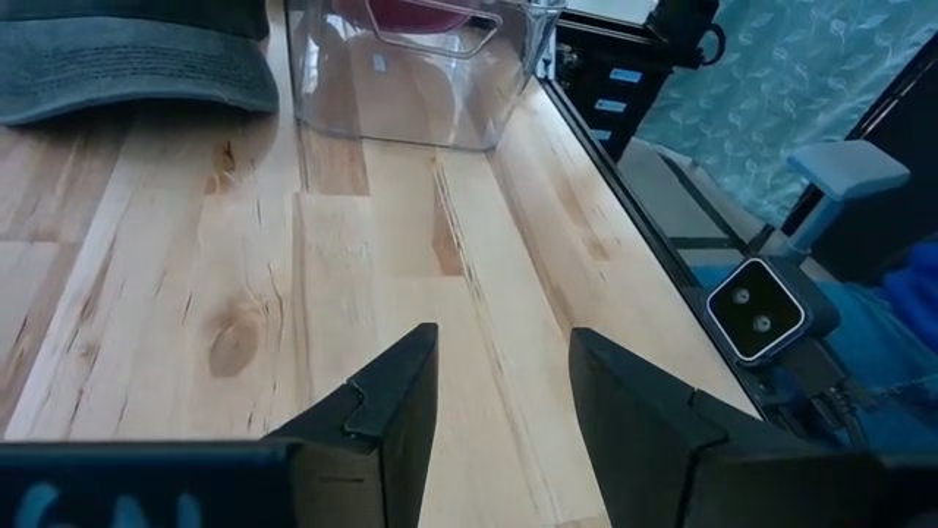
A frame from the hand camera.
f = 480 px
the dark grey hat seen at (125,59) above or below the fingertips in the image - Above.
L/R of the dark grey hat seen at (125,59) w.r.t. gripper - Left.
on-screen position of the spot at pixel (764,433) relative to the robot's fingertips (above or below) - Below.
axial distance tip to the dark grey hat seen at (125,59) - 173 mm.
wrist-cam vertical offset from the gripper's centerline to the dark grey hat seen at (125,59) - Up 74 mm.
